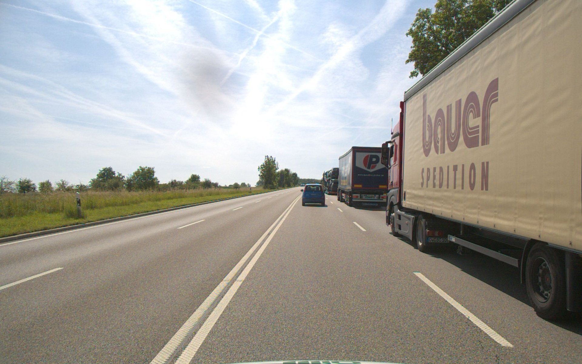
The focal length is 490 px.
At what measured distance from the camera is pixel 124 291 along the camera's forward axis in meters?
7.03

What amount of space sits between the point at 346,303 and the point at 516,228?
97.4 inches

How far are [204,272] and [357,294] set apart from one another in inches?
119

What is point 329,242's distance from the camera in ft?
43.2

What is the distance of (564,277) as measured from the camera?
222 inches

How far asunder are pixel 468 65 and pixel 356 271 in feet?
13.0

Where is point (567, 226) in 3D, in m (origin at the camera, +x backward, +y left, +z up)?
(-5.29, -2.94, -0.49)

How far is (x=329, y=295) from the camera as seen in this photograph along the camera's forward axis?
686 cm

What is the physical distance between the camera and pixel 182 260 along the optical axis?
9.84m

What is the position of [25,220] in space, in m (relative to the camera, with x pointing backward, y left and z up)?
(-16.16, 8.92, -1.31)

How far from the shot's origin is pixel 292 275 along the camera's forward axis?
27.6 feet

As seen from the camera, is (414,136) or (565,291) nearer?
(565,291)

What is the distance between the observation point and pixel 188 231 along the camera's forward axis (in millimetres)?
15886

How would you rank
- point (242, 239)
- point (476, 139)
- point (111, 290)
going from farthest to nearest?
point (242, 239), point (476, 139), point (111, 290)

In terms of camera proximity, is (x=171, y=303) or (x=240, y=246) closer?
(x=171, y=303)

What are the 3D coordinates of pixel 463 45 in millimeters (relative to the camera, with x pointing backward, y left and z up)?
(-8992, -3077, 2332)

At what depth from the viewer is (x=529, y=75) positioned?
6.26 metres

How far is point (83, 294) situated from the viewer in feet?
22.5

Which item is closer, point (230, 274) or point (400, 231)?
point (230, 274)

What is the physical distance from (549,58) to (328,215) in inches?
766

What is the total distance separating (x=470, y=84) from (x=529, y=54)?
2.22 meters

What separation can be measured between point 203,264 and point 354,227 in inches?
374

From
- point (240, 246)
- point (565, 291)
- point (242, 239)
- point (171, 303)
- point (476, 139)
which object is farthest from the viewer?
point (242, 239)
